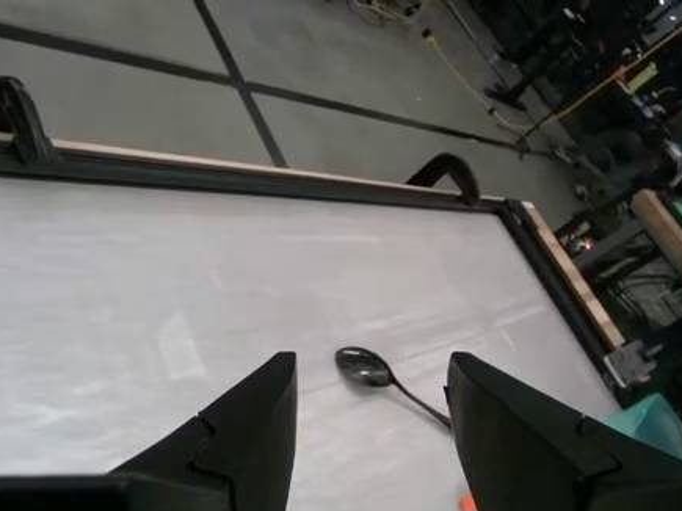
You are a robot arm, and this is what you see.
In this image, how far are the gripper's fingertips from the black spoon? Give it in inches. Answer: 13.7
